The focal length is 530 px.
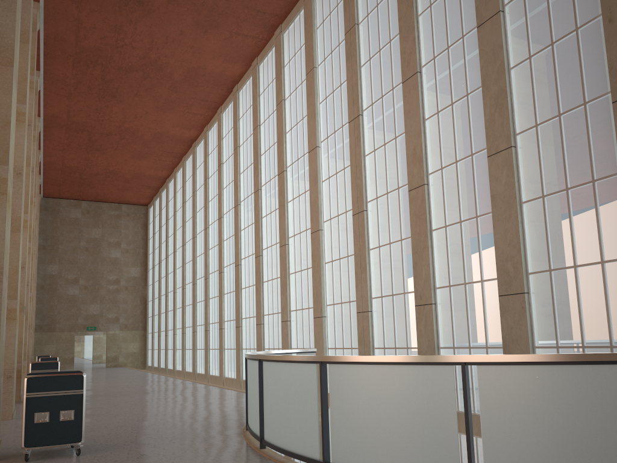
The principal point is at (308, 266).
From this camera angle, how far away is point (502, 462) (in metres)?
6.06

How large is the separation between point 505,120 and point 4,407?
15835 mm

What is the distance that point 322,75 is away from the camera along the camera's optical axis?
72.5 ft

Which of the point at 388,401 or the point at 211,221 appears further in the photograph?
the point at 211,221

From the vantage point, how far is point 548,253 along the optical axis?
38.8ft

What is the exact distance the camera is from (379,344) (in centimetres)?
1764

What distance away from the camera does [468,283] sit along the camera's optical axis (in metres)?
14.0

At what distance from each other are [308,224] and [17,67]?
42.6 feet

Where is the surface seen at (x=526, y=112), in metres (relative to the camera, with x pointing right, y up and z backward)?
(5.12, 3.62, -12.54)

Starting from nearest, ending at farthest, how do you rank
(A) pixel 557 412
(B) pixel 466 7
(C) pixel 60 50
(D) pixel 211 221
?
(A) pixel 557 412
(B) pixel 466 7
(C) pixel 60 50
(D) pixel 211 221

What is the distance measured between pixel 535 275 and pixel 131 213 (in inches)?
2056

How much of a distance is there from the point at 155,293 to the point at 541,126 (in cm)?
4655

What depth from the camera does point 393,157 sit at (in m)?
17.3

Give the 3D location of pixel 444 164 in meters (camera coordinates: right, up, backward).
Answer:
(3.85, 2.87, -15.06)

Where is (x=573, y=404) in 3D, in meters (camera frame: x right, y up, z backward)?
(2.87, -1.49, -5.76)

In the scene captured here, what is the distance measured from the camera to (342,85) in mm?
20535

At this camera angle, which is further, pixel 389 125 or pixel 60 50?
pixel 60 50

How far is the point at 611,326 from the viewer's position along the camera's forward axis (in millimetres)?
10480

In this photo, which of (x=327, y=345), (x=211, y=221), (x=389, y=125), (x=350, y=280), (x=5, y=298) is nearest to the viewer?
(x=5, y=298)

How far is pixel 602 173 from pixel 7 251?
40.3 feet

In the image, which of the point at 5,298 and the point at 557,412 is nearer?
the point at 557,412

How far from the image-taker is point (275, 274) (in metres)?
25.8

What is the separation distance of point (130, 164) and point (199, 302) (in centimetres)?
1503
